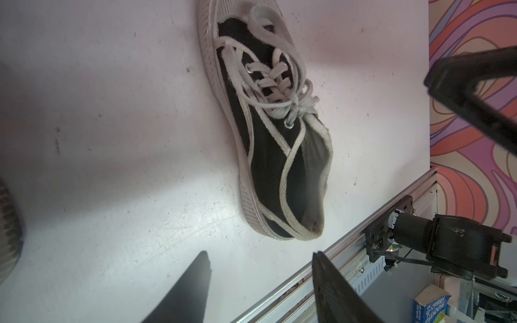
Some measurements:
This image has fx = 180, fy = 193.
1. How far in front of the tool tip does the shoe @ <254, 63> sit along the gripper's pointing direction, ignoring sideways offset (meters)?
0.12 m forward.
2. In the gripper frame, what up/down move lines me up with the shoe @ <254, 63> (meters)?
0.09 m up.
